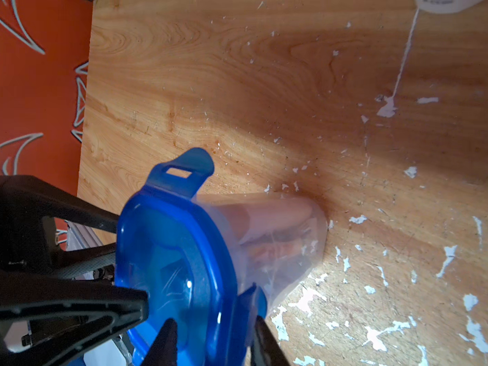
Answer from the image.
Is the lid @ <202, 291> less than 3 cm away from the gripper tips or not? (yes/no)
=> yes
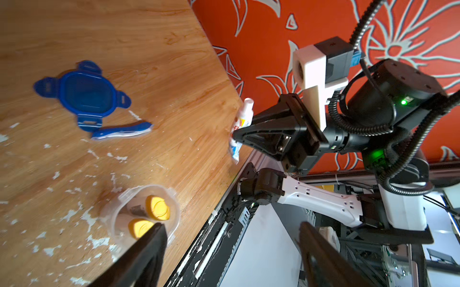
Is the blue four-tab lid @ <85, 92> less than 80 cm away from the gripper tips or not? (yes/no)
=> yes
